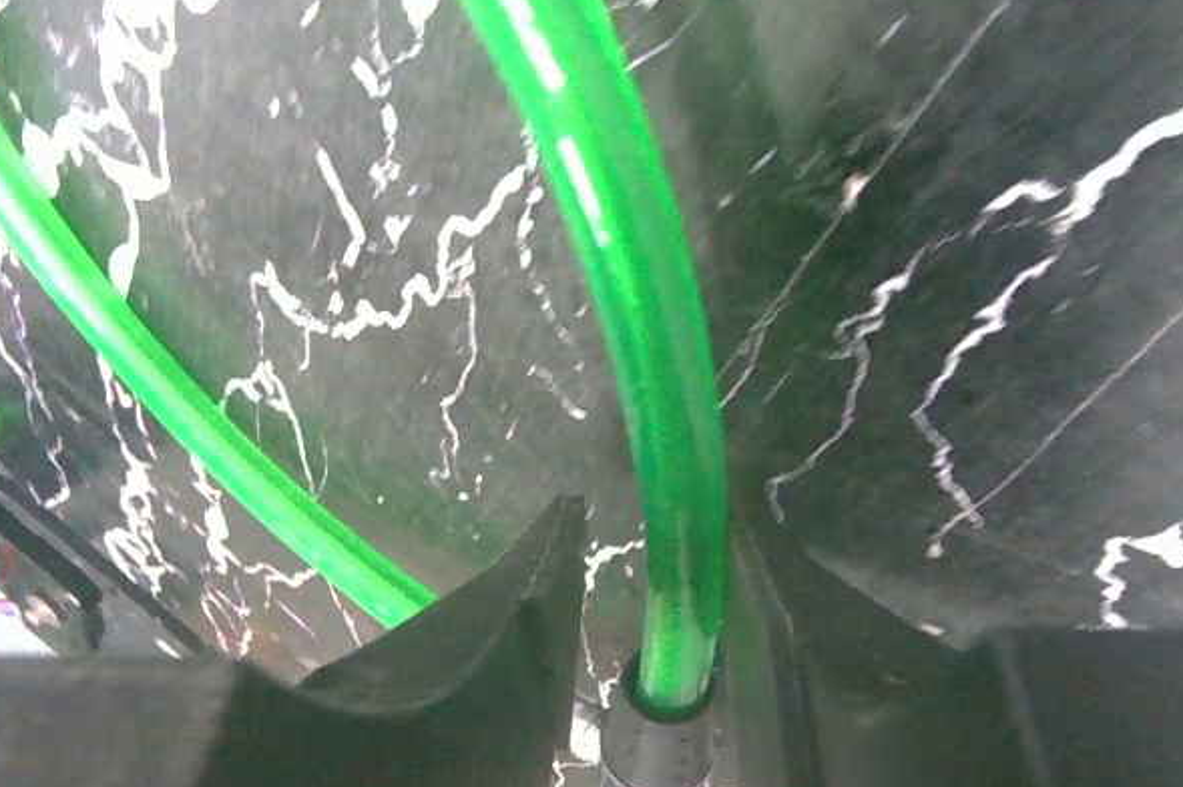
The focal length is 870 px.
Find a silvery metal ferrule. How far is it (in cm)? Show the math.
Location: (653, 777)
Endpoints: (599, 766), (711, 770)
Span in pixels = sqrt((711 - 599)^2 + (770 - 766)^2) = 112 px
Actual span ≈ 2.0 cm
Depth = focal length * actual span / span in pixels = 870 * 2.0 / 112 = 15.5 cm
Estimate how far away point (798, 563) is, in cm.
10.9
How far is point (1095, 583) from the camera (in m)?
0.126
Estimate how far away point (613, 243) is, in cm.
10.0
